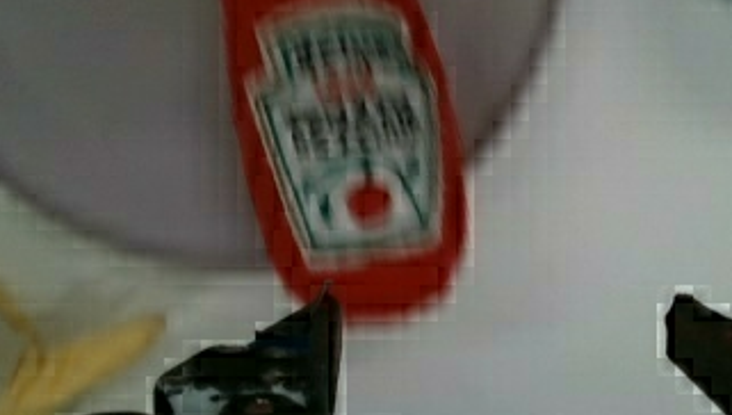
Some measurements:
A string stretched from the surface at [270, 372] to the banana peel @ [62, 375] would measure 17.6 centimetres.
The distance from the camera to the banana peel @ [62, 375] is 25.8 centimetres.
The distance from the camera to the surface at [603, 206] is 26.2 centimetres.
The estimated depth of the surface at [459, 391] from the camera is 25.6 centimetres.
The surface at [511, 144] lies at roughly 26.9 centimetres from the camera.
